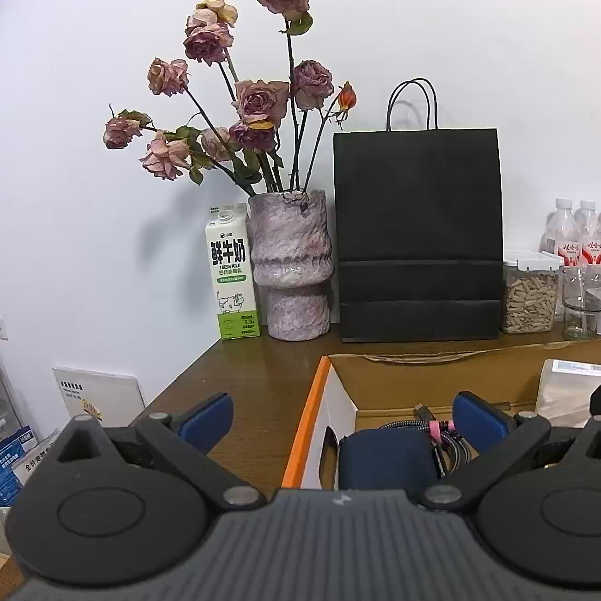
Which lies at a shorter distance from the camera: the milk carton at x=232, y=273 or the navy pouch at x=386, y=460? Answer in JSON. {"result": "navy pouch"}
How far does the black paper bag at x=418, y=234 lie from the point of view of this shot, in m? Answer in JSON. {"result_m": 0.501}
Give an estimate of the overall length of the milk carton at x=232, y=273. In m, please. Answer in JSON. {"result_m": 0.234}
